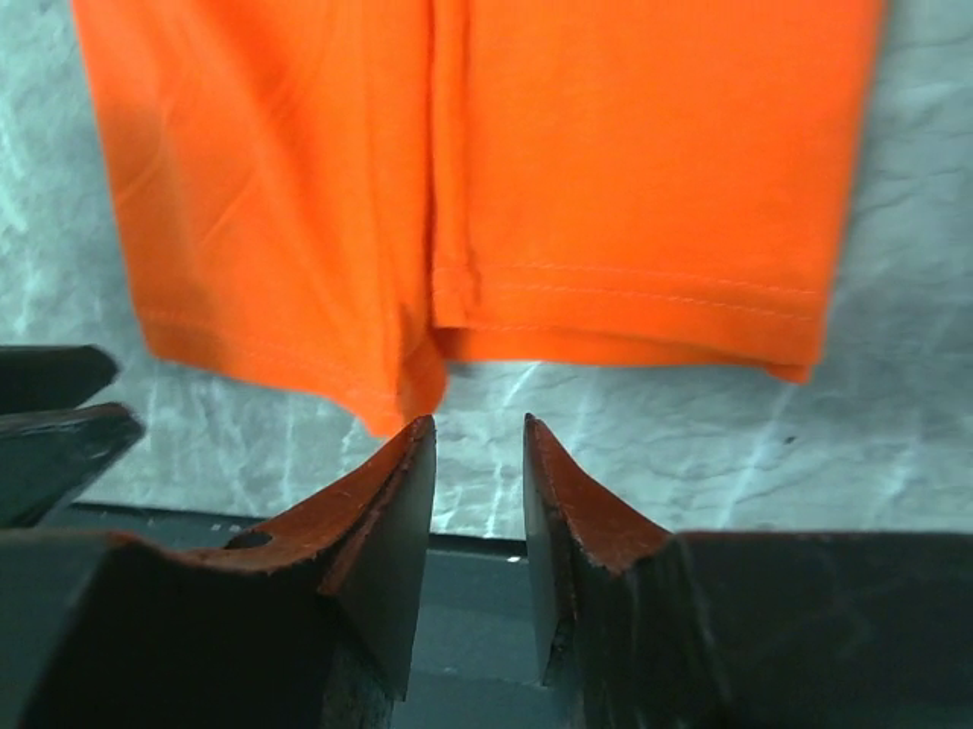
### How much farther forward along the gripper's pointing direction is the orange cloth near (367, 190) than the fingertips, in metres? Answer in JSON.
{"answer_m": 0.058}

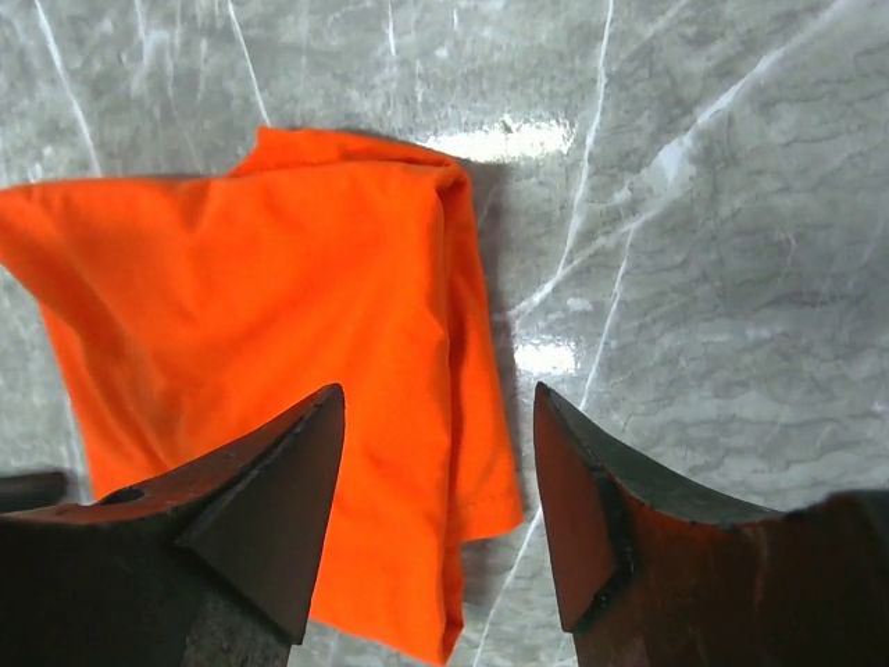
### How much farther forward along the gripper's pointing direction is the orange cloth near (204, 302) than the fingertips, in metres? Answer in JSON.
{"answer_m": 0.070}

